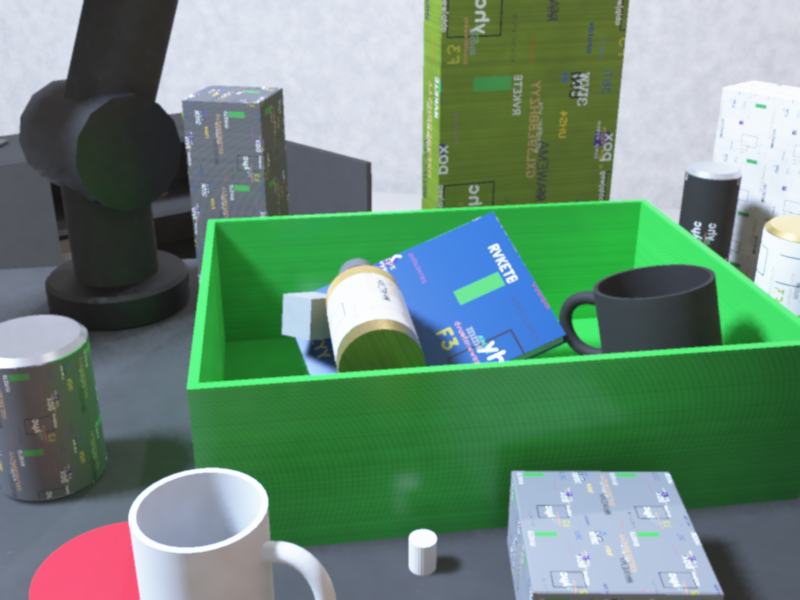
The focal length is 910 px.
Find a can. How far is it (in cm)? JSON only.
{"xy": [48, 409], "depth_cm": 59.2}
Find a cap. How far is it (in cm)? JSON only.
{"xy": [422, 552], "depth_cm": 54.7}
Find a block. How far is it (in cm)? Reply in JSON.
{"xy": [305, 316], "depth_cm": 67.5}
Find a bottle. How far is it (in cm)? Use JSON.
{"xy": [370, 321], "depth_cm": 57.9}
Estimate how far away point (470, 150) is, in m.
0.91
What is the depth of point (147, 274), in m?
0.89
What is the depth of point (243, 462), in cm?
54.6
